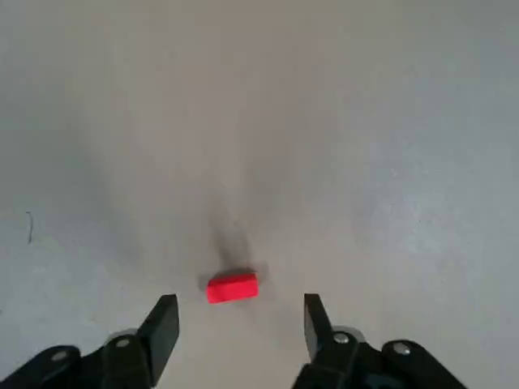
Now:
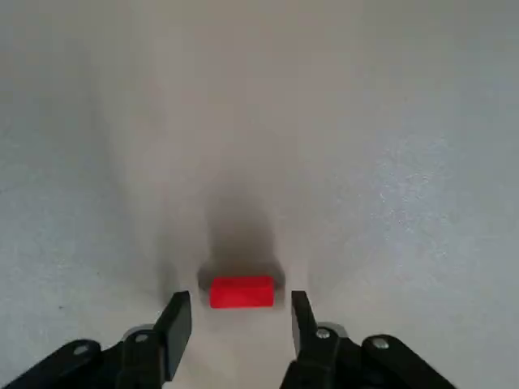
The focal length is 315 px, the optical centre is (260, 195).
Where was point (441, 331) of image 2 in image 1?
[403, 299]
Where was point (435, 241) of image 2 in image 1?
[383, 225]
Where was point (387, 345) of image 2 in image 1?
on the gripper
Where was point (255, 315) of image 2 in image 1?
[247, 306]
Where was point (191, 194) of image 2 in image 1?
[181, 214]
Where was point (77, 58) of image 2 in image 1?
[82, 125]
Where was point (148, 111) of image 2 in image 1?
[140, 156]
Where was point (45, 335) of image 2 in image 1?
[82, 343]
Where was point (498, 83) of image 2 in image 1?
[407, 94]
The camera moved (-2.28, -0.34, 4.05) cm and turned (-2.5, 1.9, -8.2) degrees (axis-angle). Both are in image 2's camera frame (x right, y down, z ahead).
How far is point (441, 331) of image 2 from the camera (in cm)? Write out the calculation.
Same point in image 1: (403, 299)
Lens distortion: small
Without the rotation = (403, 299) rotated by (2.5, -1.9, 8.2) degrees = (374, 301)
Parallax in x = 374 − 441 = -67 px
Pixels from centre = 374 − 260 = 114 px
Depth = (focal length × move right − pixels from centre × move ahead) ÷ parallax = (315 × (-2.28) − 114 × 4.05) ÷ (-67) = (-718.2 − 461.7) ÷ (-67) = -1179.9 ÷ (-67) = 17.6 cm
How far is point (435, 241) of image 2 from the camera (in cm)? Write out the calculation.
Same point in image 1: (383, 225)
Lens distortion: small
Without the rotation = (383, 225) rotated by (2.5, -1.9, 8.2) degrees = (366, 227)
Parallax in x = 366 − 435 = -69 px
Pixels from centre = 366 − 260 = 106 px
Depth = (focal length × move right − pixels from centre × move ahead) ÷ parallax = (315 × (-2.28) − 106 × 4.05) ÷ (-69) = (-718.2 − 429.3) ÷ (-69) = -1147.5 ÷ (-69) = 16.6 cm
